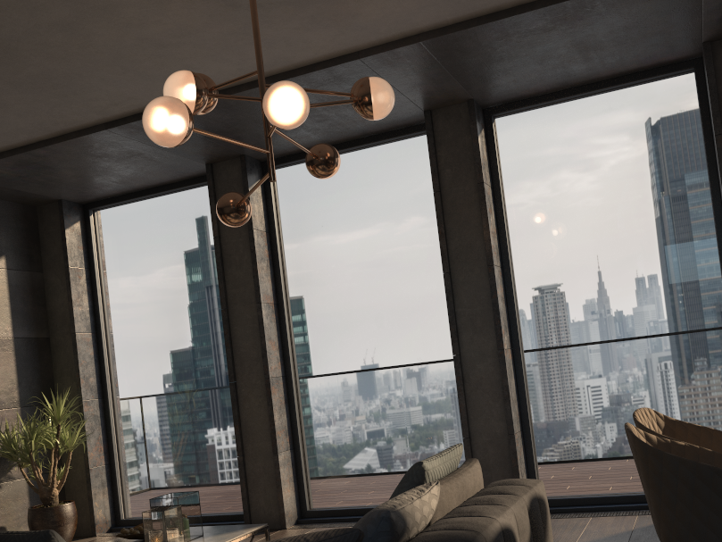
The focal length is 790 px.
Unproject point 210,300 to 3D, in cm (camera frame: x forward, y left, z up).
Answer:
(688, 130, -26)

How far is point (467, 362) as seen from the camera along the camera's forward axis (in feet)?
18.5

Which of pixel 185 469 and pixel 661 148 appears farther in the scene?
pixel 185 469

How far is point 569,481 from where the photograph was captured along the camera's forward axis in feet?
18.1

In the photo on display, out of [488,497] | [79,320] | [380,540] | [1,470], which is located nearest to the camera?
[380,540]

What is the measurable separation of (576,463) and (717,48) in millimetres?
2928

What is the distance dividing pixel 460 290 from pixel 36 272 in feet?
13.0

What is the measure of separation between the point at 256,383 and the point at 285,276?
36.4 inches

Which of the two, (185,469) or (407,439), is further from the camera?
(185,469)

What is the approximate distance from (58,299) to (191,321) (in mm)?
1282

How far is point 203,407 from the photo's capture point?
6.83 m

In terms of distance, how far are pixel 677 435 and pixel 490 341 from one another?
204 centimetres

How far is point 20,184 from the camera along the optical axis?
6.63 metres

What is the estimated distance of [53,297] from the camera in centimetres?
723

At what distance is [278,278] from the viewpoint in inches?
259

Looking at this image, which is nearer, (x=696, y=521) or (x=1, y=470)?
(x=696, y=521)

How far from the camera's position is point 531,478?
5603 millimetres

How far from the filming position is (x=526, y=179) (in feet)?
19.2

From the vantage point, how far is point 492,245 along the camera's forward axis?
5615mm

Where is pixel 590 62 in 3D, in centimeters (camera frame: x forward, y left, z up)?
(528, -151, 137)

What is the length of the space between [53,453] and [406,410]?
3024 mm

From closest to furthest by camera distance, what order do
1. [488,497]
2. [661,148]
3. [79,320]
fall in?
[488,497] → [661,148] → [79,320]

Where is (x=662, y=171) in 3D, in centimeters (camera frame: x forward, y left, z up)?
(546, -208, 68)
